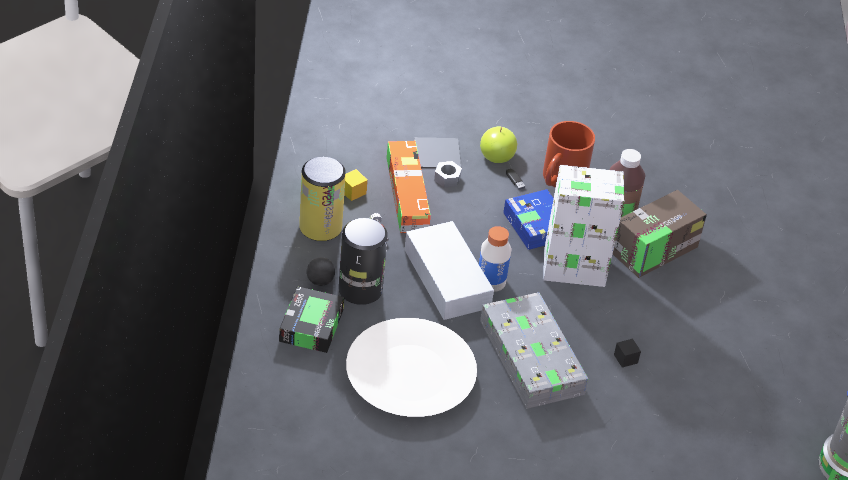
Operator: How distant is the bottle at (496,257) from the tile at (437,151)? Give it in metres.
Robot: 0.33 m
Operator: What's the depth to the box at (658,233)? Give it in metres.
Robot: 2.53 m
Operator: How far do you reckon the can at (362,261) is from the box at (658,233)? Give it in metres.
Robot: 0.46 m
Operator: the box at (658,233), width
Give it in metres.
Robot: 0.09 m
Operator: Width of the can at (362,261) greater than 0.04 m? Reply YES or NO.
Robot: YES
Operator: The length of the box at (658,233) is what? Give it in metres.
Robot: 0.15 m
